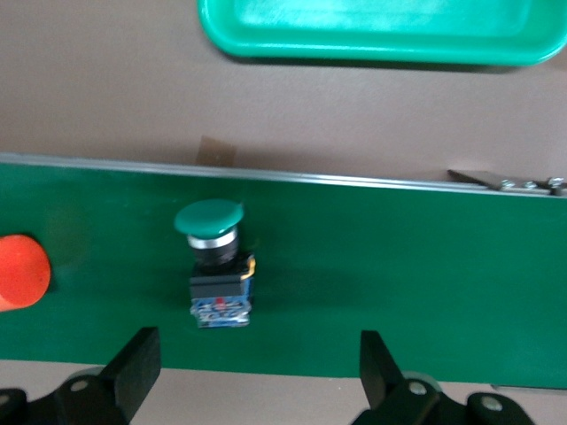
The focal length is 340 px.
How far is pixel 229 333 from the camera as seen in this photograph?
0.795ft

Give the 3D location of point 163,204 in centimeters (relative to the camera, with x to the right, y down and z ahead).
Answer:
(-7.7, -0.6, 21.5)

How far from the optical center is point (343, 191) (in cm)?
21.3

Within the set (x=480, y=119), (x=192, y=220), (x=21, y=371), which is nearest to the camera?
(x=192, y=220)

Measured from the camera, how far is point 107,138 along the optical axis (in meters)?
0.272

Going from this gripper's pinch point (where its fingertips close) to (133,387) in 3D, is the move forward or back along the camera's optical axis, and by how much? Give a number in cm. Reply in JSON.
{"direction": "back", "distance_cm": 4.0}

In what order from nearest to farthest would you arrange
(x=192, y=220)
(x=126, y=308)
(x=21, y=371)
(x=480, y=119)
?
1. (x=192, y=220)
2. (x=126, y=308)
3. (x=480, y=119)
4. (x=21, y=371)

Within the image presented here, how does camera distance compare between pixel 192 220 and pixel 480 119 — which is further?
pixel 480 119

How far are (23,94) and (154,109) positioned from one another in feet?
0.333

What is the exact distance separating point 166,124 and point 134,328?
0.506 ft

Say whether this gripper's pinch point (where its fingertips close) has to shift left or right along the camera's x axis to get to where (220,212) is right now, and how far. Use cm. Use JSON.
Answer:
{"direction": "left", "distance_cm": 2.8}

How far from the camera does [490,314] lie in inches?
9.46

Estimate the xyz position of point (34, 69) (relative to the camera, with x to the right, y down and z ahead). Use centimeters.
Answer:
(-19.0, -10.9, 25.7)

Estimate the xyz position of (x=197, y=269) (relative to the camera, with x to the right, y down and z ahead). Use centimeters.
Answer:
(-5.3, 3.3, 20.6)

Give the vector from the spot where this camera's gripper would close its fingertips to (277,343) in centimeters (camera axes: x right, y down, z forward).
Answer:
(0.5, 3.3, 8.1)

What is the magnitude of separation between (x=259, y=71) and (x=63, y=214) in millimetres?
167

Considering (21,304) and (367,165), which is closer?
(21,304)

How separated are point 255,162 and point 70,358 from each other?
201 millimetres

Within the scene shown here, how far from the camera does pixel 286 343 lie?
245mm

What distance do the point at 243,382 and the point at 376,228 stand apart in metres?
0.224

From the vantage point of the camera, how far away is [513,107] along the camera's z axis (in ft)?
0.863

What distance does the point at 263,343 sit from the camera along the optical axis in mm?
245

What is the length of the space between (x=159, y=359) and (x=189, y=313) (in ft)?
0.288

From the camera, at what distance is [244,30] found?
0.239m

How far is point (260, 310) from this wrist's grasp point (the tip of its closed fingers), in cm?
7.4

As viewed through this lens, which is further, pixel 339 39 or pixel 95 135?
pixel 95 135

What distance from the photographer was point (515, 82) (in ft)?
0.845
